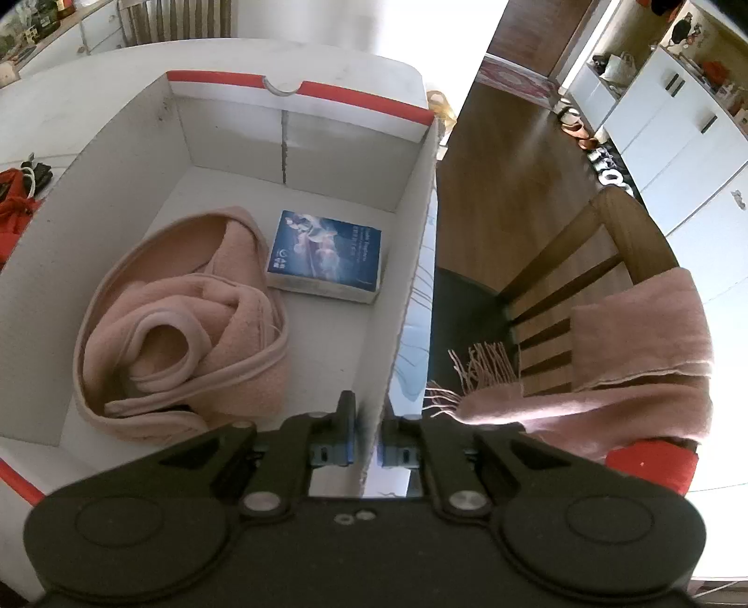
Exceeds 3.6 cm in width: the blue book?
Yes
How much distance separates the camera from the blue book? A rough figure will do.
About 22 cm
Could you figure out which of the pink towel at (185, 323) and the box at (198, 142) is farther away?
The box
